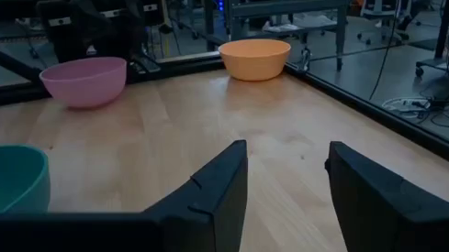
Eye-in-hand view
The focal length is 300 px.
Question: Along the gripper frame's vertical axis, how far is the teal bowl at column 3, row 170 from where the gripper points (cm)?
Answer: Go 11.7 centimeters down.

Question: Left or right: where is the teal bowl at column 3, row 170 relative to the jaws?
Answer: Left!

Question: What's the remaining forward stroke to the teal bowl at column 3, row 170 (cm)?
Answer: The teal bowl at column 3, row 170: 16.6 centimeters.

